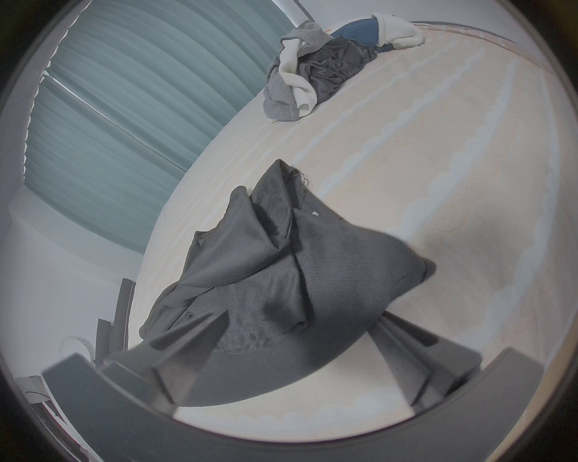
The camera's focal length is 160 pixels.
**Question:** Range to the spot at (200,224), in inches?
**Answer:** 12.0 in

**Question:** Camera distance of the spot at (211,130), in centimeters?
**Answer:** 119.3 cm

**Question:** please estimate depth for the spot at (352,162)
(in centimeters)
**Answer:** 13.6 cm

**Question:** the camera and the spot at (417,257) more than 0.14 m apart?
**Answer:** nope

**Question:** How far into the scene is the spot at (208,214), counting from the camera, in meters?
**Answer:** 0.296 m

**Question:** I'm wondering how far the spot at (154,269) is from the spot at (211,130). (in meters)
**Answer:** 1.303 m

